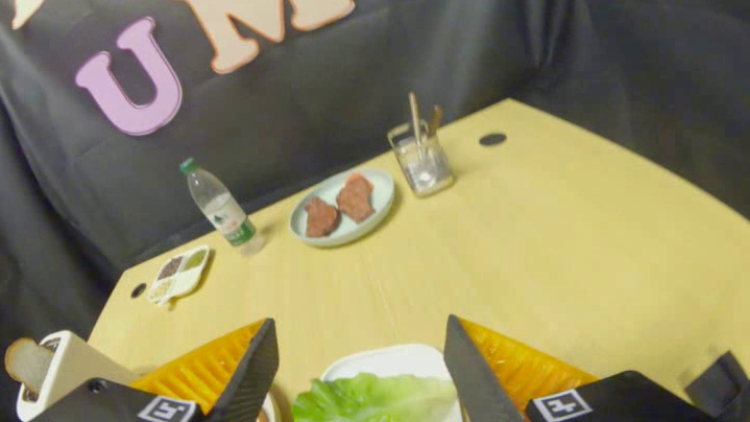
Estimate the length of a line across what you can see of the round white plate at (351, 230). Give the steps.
Physical size ≈ 21.2 cm
Edges: (293, 233), (393, 183)
Apparent size = √((393 - 293)² + (233 - 183)²) = 112 px
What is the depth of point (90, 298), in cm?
73.7
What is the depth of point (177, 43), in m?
0.682
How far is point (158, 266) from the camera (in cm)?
76.3
